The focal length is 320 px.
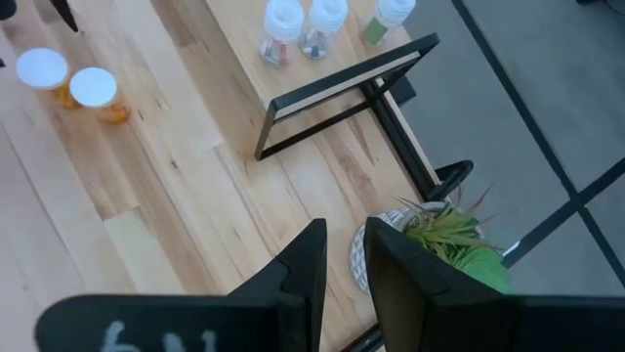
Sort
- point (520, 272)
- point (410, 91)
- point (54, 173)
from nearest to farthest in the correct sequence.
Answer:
1. point (54, 173)
2. point (410, 91)
3. point (520, 272)

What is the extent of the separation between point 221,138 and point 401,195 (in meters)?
0.281

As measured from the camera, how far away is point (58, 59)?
0.340 m

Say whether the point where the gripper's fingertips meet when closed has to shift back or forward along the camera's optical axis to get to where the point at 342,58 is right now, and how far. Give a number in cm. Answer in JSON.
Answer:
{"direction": "forward", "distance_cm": 23.3}

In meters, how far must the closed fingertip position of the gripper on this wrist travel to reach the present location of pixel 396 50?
0.274

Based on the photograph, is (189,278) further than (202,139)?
No

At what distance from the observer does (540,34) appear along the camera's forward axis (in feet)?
5.791

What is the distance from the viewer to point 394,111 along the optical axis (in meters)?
0.498

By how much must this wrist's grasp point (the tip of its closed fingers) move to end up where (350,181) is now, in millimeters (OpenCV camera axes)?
(39, -15, 367)

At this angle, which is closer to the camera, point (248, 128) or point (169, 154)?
point (169, 154)

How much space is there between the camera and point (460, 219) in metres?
0.325

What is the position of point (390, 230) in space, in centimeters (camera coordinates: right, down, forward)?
(2.2, 1.5, 9.4)

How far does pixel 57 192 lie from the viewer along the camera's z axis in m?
0.373

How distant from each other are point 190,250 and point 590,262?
1895 mm

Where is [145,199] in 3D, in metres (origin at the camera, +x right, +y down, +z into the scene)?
(-0.214, 0.026, 0.397)

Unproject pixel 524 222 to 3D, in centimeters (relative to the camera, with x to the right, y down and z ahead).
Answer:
(97.7, 20.4, 148.6)

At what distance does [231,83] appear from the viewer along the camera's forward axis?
0.456 metres

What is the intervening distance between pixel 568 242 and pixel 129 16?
1911 millimetres

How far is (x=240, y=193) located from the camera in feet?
1.410

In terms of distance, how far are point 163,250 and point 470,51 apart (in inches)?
67.84

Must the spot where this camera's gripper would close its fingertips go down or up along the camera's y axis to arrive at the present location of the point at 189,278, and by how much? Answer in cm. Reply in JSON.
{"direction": "down", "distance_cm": 10.4}

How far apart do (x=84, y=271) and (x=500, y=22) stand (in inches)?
81.58

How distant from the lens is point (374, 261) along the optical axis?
97 mm

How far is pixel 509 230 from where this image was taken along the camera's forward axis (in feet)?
4.777

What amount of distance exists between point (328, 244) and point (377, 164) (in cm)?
14.5

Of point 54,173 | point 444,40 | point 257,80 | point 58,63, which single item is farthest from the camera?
point 444,40

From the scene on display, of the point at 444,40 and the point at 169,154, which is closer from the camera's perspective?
the point at 169,154
